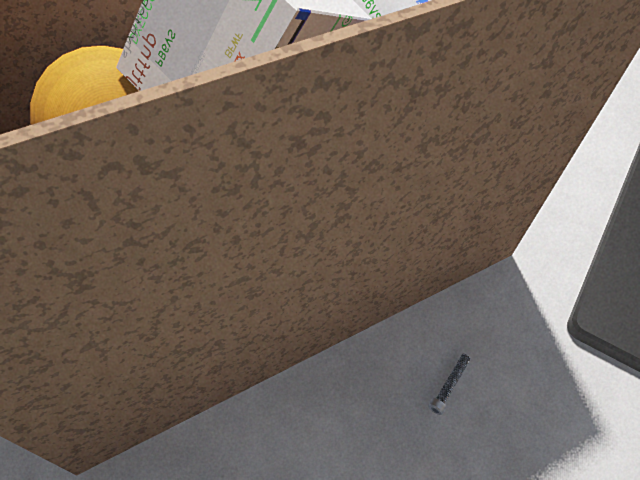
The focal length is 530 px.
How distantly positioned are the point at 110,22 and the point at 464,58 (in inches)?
8.96

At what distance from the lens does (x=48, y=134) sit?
0.119 metres

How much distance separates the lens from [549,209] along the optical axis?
1.279 ft

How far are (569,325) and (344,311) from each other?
14.9 cm

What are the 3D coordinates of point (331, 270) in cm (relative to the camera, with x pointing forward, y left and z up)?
(24.4, -0.5, -1.4)

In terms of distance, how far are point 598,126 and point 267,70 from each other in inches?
15.51

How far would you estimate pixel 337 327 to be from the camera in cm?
30.5

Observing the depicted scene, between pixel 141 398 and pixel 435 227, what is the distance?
6.48 inches

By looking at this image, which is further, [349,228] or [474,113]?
[349,228]

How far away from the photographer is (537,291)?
0.351 meters

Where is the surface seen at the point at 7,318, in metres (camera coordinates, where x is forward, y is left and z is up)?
(0.160, 0.095, -0.024)

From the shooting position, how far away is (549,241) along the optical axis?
0.374m

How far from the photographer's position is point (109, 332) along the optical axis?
19.3 centimetres

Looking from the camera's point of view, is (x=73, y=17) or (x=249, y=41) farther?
(x=73, y=17)

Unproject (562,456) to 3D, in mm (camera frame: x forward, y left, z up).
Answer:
(293, -135, -120)

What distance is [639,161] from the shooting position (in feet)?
1.321

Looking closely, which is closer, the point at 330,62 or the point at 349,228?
the point at 330,62

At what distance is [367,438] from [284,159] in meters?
0.192

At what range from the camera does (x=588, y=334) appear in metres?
0.323

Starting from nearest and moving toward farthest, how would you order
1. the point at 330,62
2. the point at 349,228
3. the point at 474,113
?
1. the point at 330,62
2. the point at 474,113
3. the point at 349,228

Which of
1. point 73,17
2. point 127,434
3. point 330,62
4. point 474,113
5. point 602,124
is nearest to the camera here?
point 330,62

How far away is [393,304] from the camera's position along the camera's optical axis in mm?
323

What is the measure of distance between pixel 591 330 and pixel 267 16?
0.263 metres
